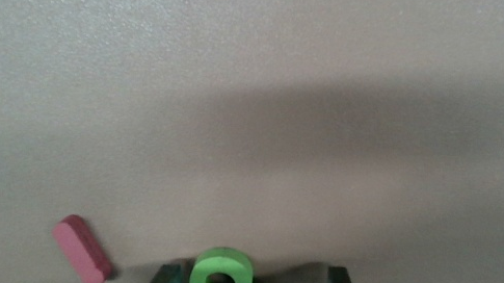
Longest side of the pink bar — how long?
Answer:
About 2.8 cm.
